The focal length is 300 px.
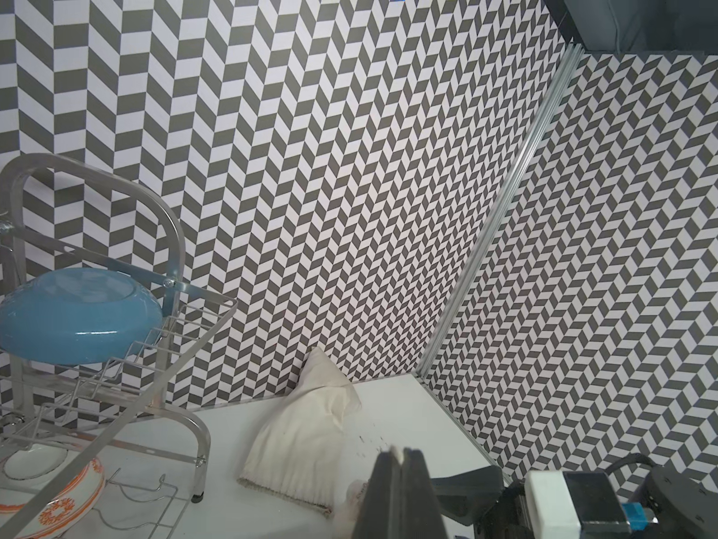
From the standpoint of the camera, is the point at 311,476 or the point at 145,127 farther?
the point at 311,476

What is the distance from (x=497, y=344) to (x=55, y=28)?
3.132 ft

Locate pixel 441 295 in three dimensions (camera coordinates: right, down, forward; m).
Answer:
(0.250, 0.076, 0.891)

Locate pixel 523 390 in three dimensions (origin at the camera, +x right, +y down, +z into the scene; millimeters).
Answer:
(431, 298, 755)

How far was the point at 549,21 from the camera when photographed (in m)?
0.666

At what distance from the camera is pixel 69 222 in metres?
0.417

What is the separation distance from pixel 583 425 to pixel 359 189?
702 millimetres

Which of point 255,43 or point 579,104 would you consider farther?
point 579,104

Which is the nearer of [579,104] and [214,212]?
[214,212]

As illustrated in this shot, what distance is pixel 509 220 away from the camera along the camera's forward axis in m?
0.823

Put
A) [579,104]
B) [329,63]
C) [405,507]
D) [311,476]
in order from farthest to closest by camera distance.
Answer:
[579,104] → [311,476] → [329,63] → [405,507]

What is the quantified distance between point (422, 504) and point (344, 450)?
0.651m

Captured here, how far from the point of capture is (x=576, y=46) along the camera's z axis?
715 millimetres

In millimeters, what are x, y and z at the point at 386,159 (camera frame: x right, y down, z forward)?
(58, -202, 602)

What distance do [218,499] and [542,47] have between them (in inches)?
41.62

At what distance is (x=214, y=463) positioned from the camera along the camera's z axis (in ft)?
1.702

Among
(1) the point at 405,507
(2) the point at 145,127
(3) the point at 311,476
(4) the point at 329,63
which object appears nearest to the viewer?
(1) the point at 405,507

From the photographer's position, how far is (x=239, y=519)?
0.458 m

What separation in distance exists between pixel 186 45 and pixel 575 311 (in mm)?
858

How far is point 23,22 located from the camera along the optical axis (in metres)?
0.334

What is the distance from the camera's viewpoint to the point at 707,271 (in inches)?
20.84

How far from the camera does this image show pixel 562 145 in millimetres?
738

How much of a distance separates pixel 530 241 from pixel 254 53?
0.719 m
